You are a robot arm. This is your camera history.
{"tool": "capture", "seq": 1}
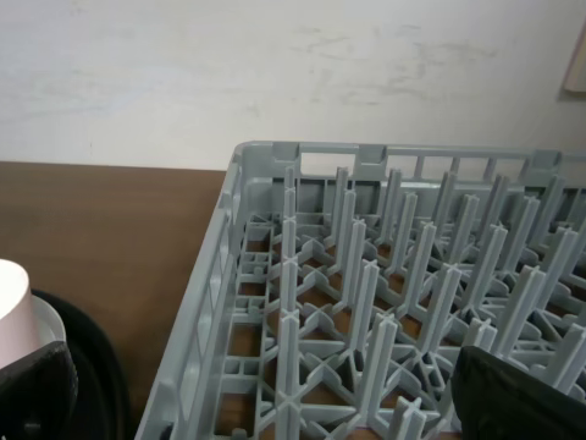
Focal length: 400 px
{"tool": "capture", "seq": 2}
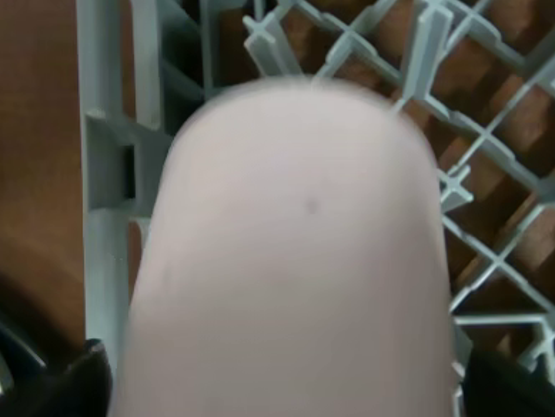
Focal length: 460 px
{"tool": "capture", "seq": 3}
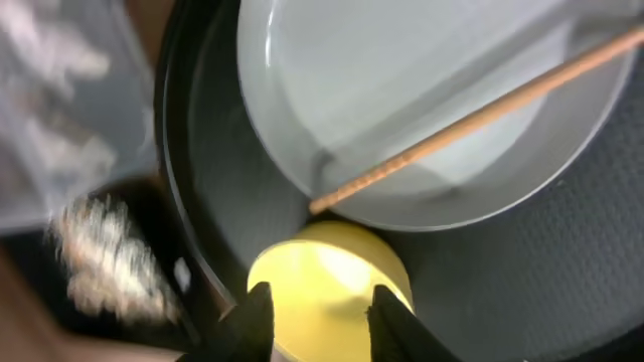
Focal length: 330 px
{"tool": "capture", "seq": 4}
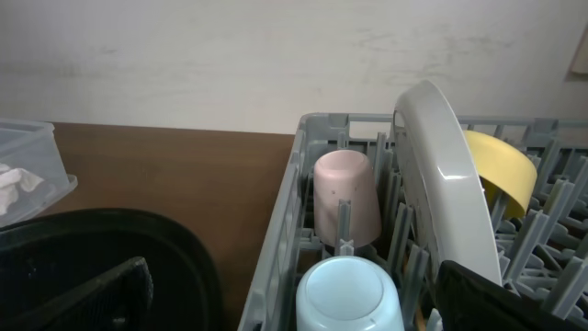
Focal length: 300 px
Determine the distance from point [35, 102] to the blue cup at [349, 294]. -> ~35.9in
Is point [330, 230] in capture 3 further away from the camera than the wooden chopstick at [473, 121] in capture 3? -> Yes
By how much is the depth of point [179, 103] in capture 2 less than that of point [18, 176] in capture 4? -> 9.2in
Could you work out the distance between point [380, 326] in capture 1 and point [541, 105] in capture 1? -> ~19.9in
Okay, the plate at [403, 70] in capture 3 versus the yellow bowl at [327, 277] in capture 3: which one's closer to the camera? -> The plate
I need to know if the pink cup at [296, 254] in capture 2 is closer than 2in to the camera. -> No
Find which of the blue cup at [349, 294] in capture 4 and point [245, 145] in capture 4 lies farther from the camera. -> Point [245, 145] in capture 4
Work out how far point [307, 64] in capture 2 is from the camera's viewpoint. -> ~9.1in
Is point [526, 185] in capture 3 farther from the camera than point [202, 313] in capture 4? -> No
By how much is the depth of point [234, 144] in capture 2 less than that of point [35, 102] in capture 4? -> 25.3in
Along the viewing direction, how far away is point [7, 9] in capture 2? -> ~11.1in
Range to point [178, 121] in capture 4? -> ~26.7in
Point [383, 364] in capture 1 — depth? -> ~9.3in
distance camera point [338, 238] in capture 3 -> ~8.0in
